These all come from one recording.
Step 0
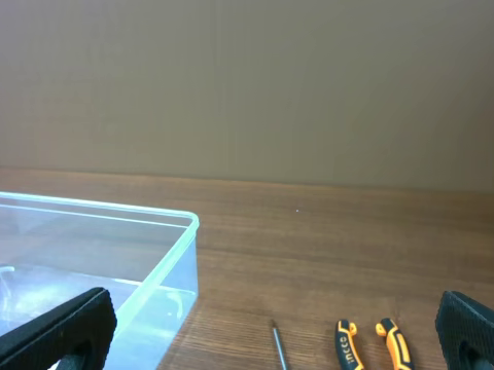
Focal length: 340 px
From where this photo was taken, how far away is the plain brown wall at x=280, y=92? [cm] 57.8cm
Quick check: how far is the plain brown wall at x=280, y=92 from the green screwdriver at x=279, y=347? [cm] 41.4cm
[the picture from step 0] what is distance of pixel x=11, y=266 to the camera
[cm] 44.7cm
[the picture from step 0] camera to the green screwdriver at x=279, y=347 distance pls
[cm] 30.6cm
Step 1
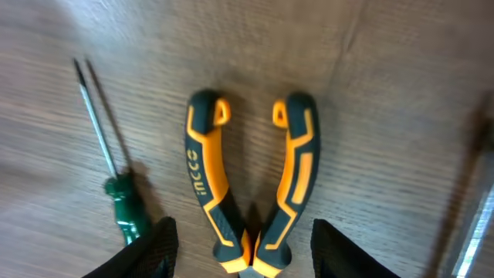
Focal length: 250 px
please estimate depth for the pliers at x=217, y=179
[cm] 12.3cm
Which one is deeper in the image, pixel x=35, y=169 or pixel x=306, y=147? pixel x=35, y=169
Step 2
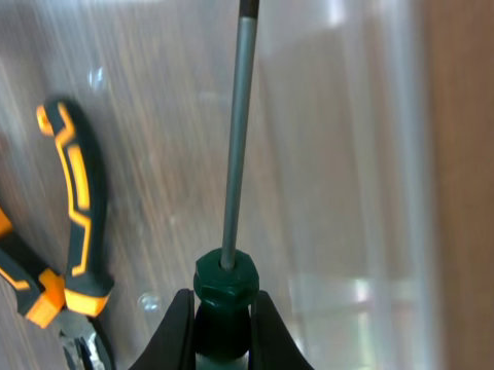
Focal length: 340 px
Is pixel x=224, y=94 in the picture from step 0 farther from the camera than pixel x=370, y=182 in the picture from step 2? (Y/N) Y
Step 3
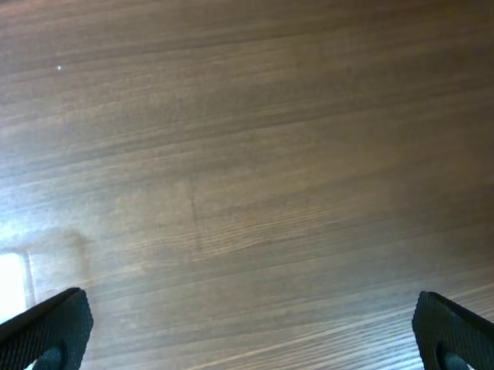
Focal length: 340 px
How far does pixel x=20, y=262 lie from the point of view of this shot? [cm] 40.1cm
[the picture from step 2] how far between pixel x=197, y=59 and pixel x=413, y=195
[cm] 14.5cm
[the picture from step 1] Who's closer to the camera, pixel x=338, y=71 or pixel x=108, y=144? pixel x=338, y=71
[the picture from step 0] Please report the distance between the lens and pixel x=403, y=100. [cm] 53.3cm
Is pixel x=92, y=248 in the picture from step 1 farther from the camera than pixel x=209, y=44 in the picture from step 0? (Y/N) N
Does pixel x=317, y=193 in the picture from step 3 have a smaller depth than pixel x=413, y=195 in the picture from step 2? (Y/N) N
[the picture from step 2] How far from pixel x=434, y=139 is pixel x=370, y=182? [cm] 4.5cm
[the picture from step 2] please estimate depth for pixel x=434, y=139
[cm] 19.9cm
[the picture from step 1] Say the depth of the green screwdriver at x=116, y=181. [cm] 14.1cm
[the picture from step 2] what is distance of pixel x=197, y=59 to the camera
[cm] 17.1cm
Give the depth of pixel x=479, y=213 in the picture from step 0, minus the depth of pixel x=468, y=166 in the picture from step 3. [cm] 7.1cm
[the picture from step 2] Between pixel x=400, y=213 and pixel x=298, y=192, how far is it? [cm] 6.3cm
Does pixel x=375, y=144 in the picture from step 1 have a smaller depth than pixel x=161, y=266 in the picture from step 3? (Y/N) Y
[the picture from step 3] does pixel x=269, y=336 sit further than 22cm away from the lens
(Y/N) Y
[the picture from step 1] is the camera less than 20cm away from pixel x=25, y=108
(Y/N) Y
